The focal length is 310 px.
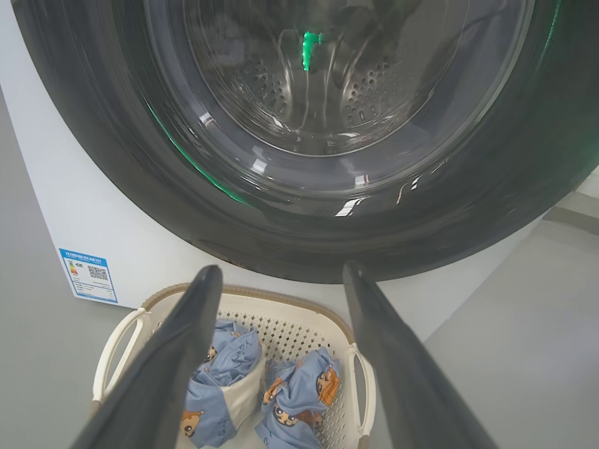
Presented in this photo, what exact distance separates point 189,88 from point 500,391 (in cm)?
69.3

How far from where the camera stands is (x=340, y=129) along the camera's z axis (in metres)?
0.339

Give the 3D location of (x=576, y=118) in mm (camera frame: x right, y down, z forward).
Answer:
(215, -82, 237)

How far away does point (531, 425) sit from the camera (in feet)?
1.732

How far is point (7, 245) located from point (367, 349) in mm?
693

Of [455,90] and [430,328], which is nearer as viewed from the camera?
[455,90]

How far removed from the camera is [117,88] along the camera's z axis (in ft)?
0.842

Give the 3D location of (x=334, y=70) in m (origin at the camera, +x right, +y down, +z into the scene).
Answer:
(0.035, -0.153, 0.305)

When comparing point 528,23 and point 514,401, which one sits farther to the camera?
point 514,401

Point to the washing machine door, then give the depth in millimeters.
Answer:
(98,156), 284 millimeters

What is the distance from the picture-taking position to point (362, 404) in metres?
0.390

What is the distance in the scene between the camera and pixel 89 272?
0.432 metres

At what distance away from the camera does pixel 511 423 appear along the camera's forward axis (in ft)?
1.716

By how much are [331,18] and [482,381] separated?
636mm

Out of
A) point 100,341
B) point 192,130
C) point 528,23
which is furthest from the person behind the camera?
point 100,341

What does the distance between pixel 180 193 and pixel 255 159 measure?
0.087 m

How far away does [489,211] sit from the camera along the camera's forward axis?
0.960 ft

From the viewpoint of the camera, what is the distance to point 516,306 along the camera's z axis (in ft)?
2.457
